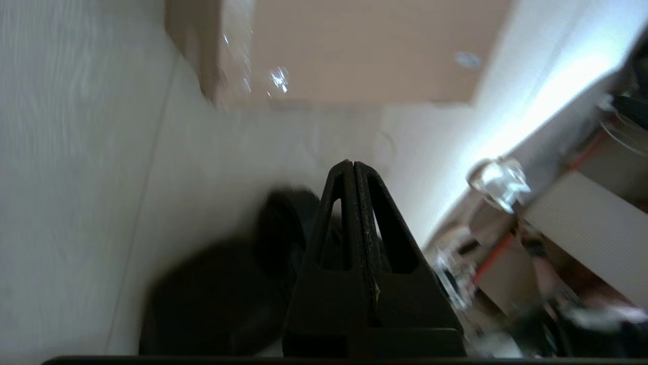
The distance from the camera to the point at (420,27) comes out to 0.322 meters.
The point at (291,160) appears at a camera distance of 0.554 meters.
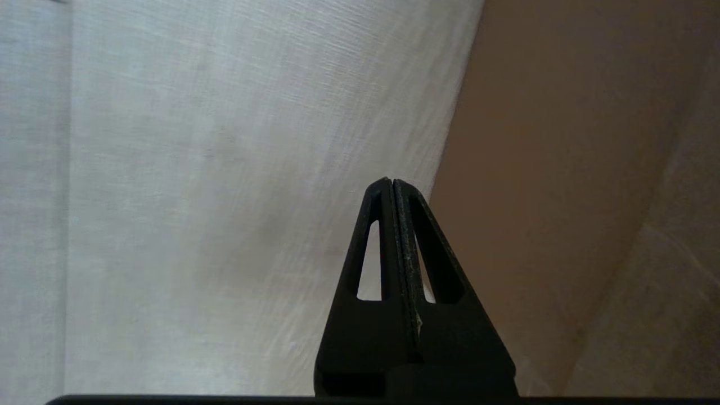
The distance from the camera to the point at (184,264) comes out to 0.203 meters.
The point at (91,324) appears at a camera distance of 0.203 meters.
